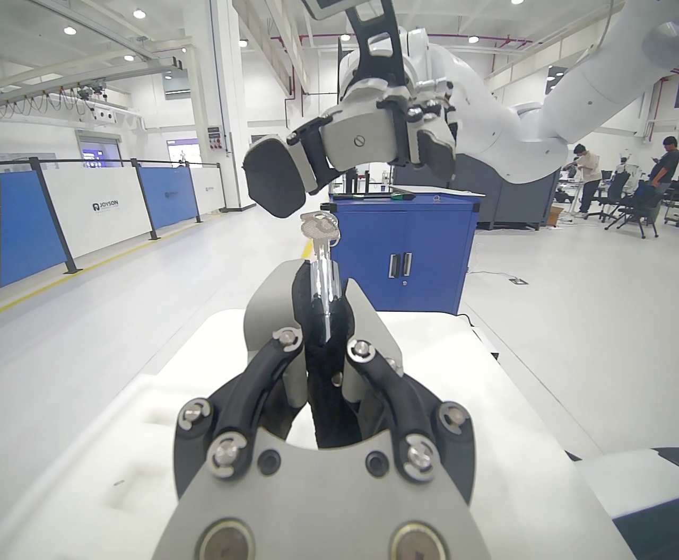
Input: Is it the case that the spot at pixel [585, 277] lies farther from the camera than the spot at pixel [358, 150]?
Options: Yes | No
Output: Yes
Input: Work out how far the spot at pixel [123, 222] is from the camera's viewpoint.
Options: 3.28 m | 0.69 m | 1.51 m
Output: 3.28 m
Input: Now find how far the spot at pixel [123, 222] is from the spot at pixel [358, 150].
Options: 6.90 m | 4.18 m | 2.53 m
Output: 4.18 m
Input: Is the distance from the camera to the spot at pixel [389, 292] greater than the distance to the spot at pixel [215, 300]?
Options: No | Yes
Output: No
Input: Give me the depth of the spot at pixel [586, 288].
Options: 2.07 m | 1.12 m | 0.60 m | 0.33 m
Output: 2.07 m
Input: From where this photo was taken, how far away is the spot at pixel [136, 358]?
Options: 1.37 m | 2.02 m
Output: 1.37 m
